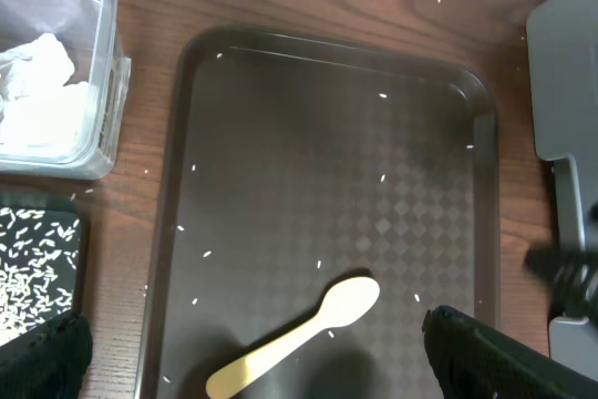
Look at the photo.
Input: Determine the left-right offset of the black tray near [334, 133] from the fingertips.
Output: 72 mm right
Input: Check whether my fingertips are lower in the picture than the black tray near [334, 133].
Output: yes
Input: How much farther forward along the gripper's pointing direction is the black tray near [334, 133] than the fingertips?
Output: approx. 249 mm
